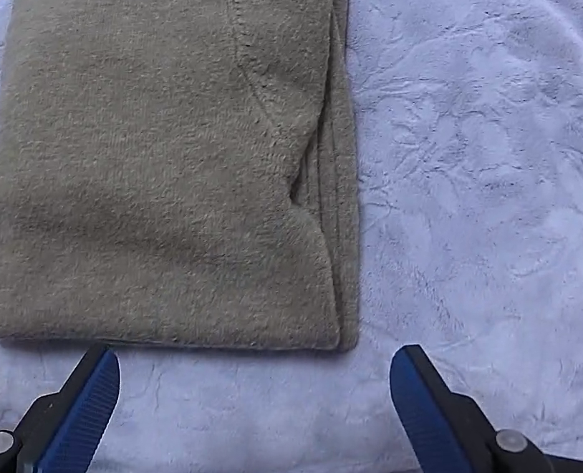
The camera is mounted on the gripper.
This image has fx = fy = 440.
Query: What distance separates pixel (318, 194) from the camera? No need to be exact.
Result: 20 cm
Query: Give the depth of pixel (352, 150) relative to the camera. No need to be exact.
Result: 20 cm
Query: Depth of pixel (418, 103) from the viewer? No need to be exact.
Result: 21 cm
